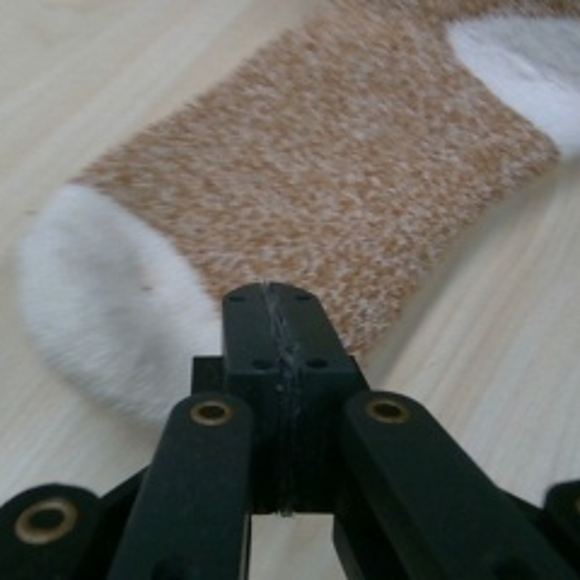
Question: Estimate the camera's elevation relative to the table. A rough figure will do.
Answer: 15 cm

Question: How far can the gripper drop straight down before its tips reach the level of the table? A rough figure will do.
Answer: 5 cm

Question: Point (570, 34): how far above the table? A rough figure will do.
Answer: 2 cm

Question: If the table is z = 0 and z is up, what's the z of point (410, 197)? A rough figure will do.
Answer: 2 cm

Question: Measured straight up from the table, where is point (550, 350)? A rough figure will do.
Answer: 0 cm

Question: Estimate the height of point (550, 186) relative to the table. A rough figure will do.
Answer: 0 cm

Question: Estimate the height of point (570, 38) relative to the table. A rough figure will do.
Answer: 2 cm

